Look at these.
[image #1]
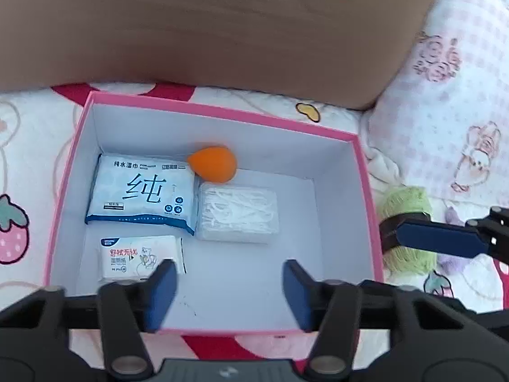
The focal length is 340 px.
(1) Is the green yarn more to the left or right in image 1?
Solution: right
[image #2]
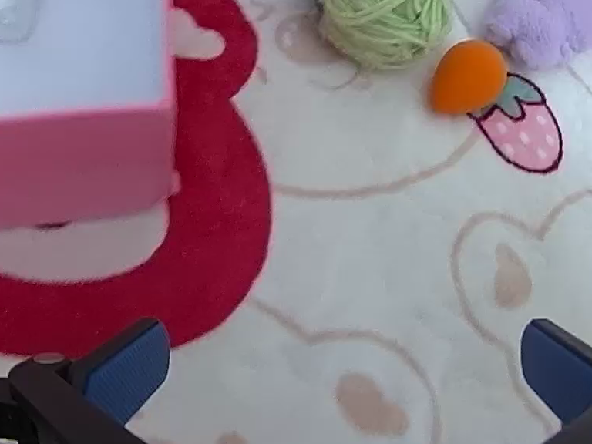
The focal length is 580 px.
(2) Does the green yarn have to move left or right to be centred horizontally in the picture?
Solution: left
